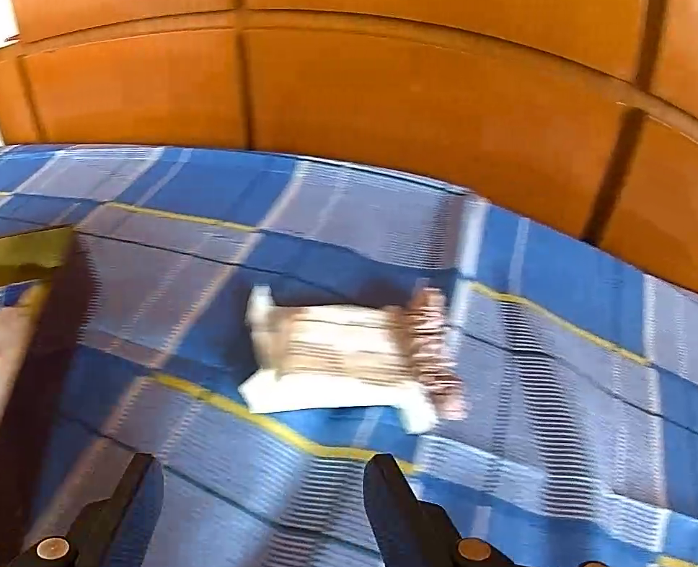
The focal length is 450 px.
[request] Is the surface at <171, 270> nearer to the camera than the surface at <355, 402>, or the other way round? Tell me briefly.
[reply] the surface at <355, 402>
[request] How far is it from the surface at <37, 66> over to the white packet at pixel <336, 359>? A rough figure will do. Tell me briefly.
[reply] About 60 cm.
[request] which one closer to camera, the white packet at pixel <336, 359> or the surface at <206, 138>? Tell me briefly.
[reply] Going with the white packet at pixel <336, 359>.
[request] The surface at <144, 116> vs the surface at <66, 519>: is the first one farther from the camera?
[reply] Yep
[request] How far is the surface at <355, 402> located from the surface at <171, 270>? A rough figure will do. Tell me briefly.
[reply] Approximately 17 cm.
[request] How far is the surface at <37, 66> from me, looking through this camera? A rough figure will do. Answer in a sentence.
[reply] It's 46 cm away.
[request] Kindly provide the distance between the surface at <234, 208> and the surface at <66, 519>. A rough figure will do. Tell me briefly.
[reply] Best guess: 28 cm.
